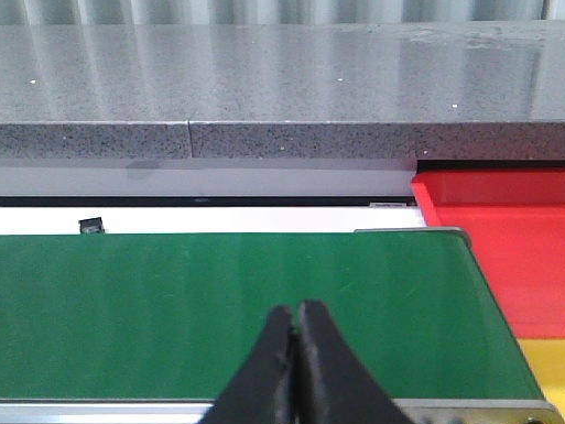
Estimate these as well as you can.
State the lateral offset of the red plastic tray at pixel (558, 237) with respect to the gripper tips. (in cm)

23.3 centimeters right

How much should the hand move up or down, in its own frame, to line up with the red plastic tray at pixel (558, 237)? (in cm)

13.4 centimeters down

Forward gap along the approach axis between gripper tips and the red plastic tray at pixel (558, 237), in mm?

350 millimeters

